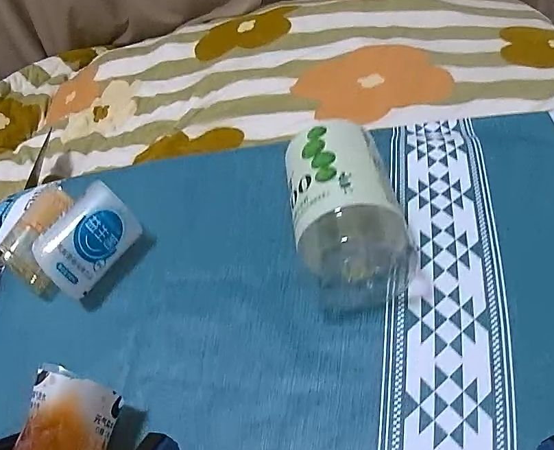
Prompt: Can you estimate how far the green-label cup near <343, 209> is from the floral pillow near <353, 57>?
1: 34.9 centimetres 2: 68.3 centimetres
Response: 2

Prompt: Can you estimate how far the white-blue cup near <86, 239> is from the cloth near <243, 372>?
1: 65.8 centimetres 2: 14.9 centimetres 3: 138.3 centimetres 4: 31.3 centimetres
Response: 2

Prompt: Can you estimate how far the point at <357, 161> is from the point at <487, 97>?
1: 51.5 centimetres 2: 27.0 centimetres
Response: 1

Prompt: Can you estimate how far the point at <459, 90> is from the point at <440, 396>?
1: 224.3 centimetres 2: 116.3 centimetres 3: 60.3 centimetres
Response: 3

